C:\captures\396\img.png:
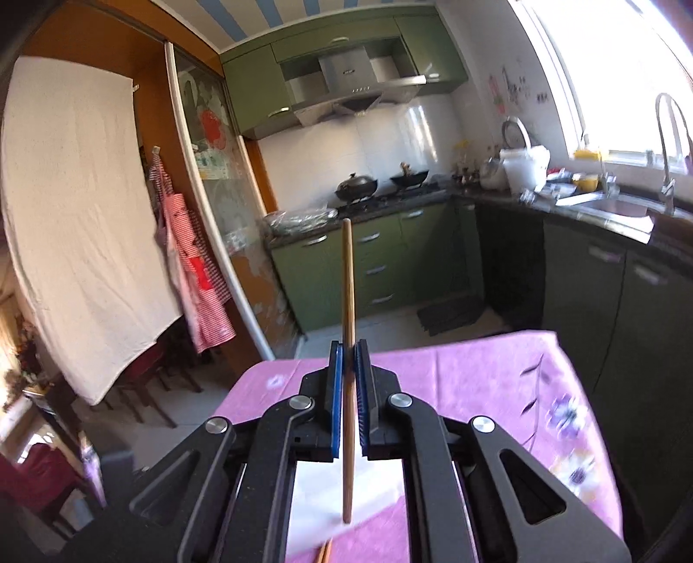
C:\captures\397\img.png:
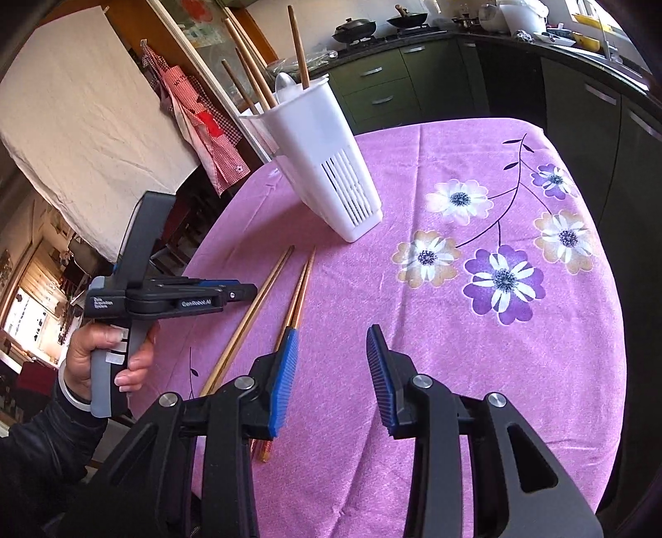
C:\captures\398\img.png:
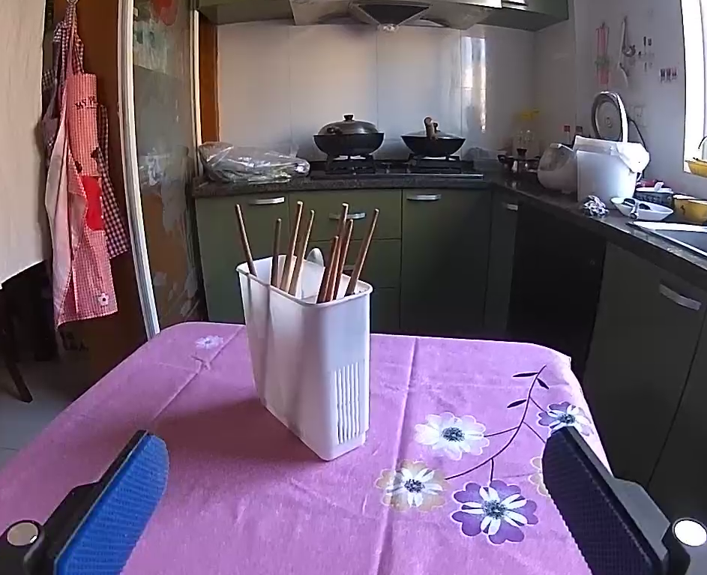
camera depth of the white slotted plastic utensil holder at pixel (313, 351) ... 0.36 meters
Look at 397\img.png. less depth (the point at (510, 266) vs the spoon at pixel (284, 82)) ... the point at (510, 266)
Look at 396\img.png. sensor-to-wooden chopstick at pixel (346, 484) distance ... 0.11 meters
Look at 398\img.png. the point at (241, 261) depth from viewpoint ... 1.98 meters
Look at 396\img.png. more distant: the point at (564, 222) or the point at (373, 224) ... the point at (373, 224)
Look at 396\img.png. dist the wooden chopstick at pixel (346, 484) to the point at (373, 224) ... 1.65 meters
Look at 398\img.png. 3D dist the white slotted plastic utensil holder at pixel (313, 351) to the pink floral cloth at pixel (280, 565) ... 0.17 meters
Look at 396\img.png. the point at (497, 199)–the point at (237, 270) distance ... 1.33 meters
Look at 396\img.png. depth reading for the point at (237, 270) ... 1.29 meters
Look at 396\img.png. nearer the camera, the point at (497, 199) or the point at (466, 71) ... the point at (497, 199)
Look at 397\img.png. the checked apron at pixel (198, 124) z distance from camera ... 0.99 meters
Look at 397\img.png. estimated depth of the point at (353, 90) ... 1.36 meters
